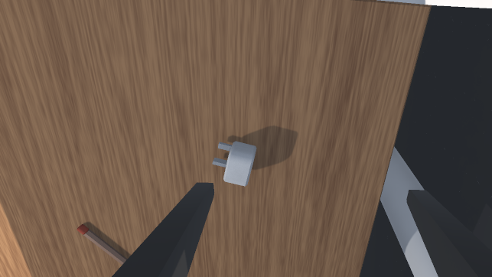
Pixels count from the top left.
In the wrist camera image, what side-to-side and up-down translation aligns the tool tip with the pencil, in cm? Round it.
left: 27, down: 22
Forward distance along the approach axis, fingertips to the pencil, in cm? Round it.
17
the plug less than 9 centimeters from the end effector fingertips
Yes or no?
no
